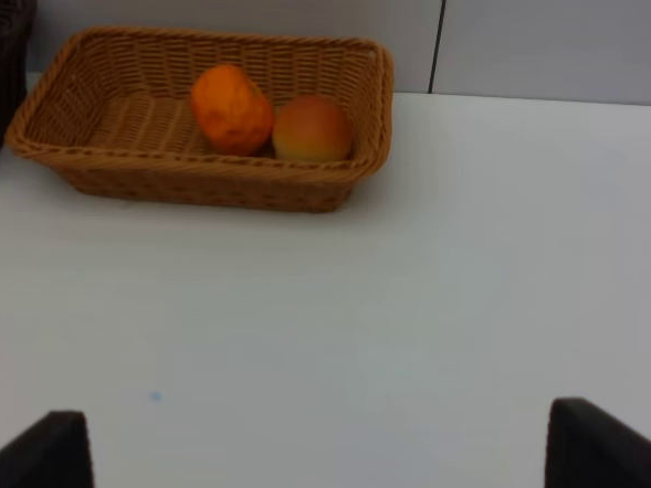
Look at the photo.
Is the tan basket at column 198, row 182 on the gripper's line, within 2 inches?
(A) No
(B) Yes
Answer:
(A) No
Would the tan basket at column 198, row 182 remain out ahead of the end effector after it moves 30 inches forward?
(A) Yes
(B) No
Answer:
(B) No
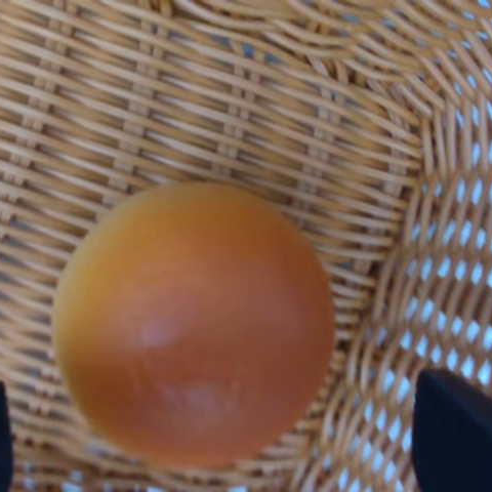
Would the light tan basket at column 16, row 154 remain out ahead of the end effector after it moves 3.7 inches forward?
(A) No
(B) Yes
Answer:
(A) No
